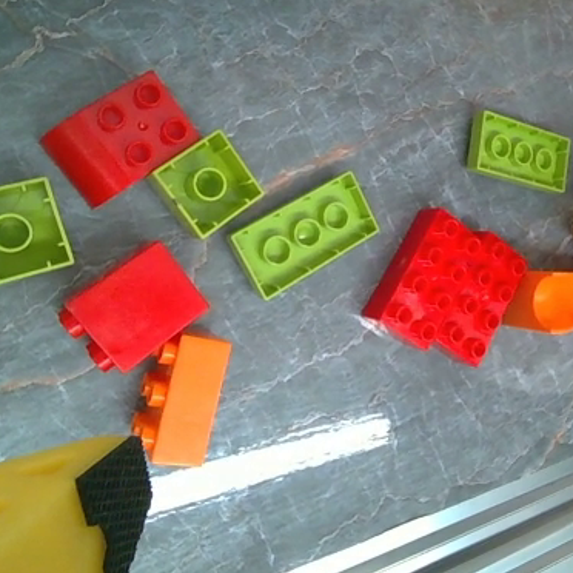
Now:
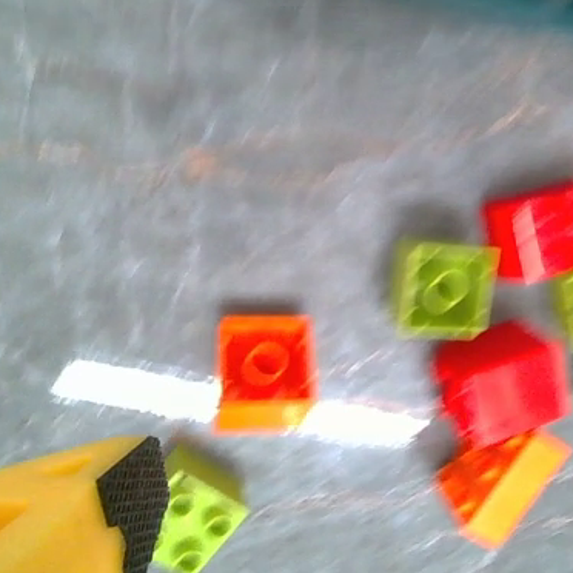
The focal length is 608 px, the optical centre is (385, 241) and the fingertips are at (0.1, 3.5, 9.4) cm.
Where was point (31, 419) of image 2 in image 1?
out of view
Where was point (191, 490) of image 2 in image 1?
out of view
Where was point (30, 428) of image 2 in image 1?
out of view
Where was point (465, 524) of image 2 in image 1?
[153, 451]
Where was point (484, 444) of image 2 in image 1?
[125, 368]
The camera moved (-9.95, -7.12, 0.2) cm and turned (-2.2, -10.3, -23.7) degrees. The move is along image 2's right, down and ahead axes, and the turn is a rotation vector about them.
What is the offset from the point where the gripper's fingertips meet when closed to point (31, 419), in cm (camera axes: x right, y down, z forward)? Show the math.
Match in image 1: out of view, so can't triangulate
Estimated depth ≈ 20.8 cm
Right of the camera = (x − centre x) × depth / focal length = (31 − 385) × 20.8 / 608 = -12.1 cm
Down from the camera = (y − centre y) × depth / focal length = (419 − 241) × 20.8 / 608 = 6.1 cm
From the fingertips = (right, down, depth) − fingertips = (-12.1, 6.1, 20.8) − (0.1, 3.5, 9.4) = (-12.2, 2.6, 11.4) cm
Is that point where the fingertips would close? no
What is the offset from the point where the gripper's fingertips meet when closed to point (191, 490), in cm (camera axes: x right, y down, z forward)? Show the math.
Match in image 1: out of view, so can't triangulate
Estimated depth ≈ 21.1 cm
Right of the camera = (x − centre x) × depth / focal length = (191 − 385) × 21.1 / 608 = -6.7 cm
Down from the camera = (y − centre y) × depth / focal length = (490 − 241) × 21.1 / 608 = 8.6 cm
From the fingertips = (right, down, depth) − fingertips = (-6.7, 8.6, 21.1) − (0.1, 3.5, 9.4) = (-6.8, 5.1, 11.7) cm
Is that point where the fingertips would close? no
